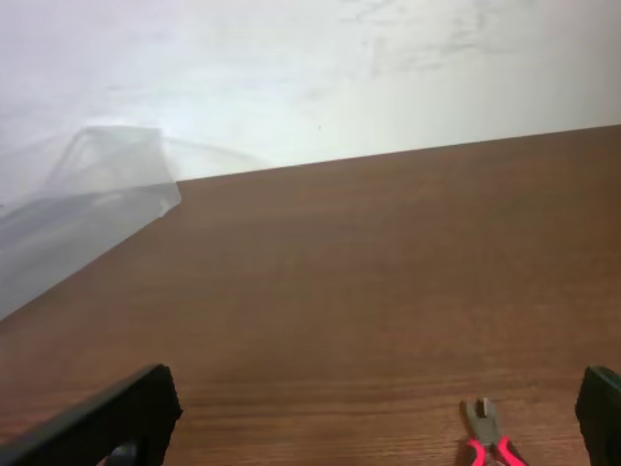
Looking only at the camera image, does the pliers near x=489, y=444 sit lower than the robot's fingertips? Yes.
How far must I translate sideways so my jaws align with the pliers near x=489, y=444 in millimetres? 67 mm to the right.
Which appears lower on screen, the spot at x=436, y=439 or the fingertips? The spot at x=436, y=439 is lower in the image.
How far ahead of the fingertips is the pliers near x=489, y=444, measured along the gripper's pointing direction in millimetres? Roughly 96 mm ahead of the tips.
